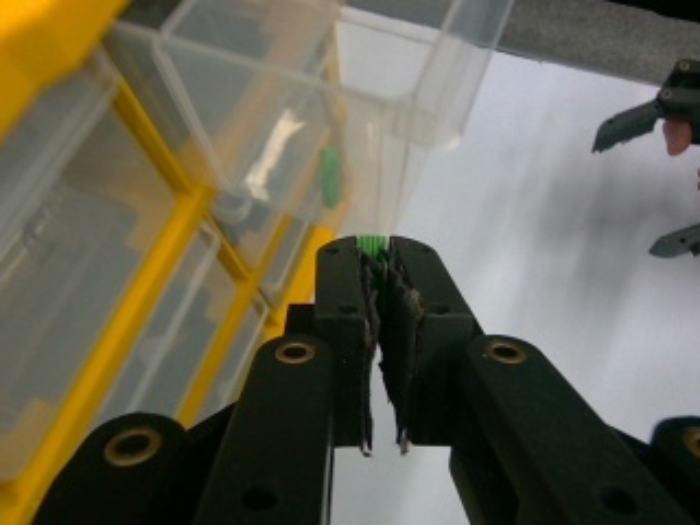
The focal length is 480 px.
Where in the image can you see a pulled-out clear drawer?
(412,66)

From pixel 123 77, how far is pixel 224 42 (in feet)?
0.12

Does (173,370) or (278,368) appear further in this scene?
(173,370)

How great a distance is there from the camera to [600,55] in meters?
1.28

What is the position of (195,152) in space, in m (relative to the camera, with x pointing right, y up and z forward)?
(-0.054, 0.038, 0.163)

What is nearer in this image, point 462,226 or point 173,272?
point 173,272

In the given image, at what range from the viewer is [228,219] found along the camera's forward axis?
21.4 cm

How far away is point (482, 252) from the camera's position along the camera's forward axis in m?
0.41

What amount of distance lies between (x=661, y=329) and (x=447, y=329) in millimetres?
380

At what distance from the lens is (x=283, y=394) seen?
0.06m

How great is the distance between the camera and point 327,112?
11.5cm

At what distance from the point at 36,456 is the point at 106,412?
0.085 ft

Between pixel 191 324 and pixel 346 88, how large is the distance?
0.537ft

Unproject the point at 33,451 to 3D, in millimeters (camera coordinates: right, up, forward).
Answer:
(-105, -63, 152)

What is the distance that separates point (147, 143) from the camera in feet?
0.52

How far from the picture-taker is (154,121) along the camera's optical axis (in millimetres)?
150

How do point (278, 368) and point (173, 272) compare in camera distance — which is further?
point (173, 272)

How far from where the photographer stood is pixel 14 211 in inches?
4.09
